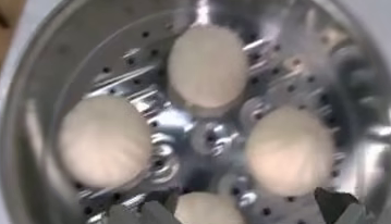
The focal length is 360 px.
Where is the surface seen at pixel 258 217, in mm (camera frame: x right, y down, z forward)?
(56, 93, 308)

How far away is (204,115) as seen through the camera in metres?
0.341

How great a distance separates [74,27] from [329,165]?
24.6 cm

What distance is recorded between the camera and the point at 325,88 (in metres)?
0.345

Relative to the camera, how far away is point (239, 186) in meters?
0.317

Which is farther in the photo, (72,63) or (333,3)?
(72,63)

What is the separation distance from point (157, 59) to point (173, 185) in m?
0.126

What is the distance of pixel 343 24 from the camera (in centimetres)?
28.9

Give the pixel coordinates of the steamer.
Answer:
(33,73)

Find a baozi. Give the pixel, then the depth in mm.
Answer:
(290, 150), 282 mm

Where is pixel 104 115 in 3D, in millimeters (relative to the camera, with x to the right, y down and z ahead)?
(-71, 3, 290)

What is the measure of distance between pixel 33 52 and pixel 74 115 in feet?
0.184

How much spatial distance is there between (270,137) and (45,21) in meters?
0.201

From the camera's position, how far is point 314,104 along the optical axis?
0.342m

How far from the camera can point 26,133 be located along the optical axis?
0.286 meters

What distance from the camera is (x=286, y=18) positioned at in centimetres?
34.9

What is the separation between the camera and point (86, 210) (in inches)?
12.20

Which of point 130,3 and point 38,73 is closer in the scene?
point 38,73
